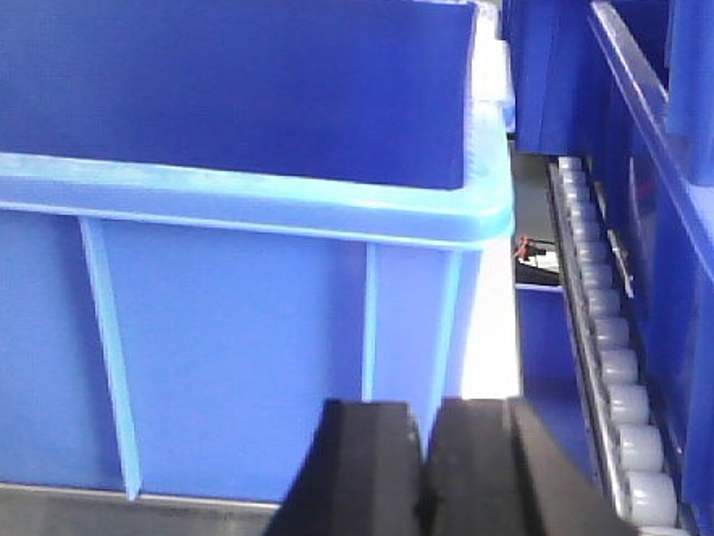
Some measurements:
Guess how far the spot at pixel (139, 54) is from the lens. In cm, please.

58.5 cm

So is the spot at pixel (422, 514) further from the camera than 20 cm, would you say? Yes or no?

no

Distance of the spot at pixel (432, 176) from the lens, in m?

0.593 m

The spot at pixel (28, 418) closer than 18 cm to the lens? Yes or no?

no

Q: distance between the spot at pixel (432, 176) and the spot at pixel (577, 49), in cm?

22.6 cm

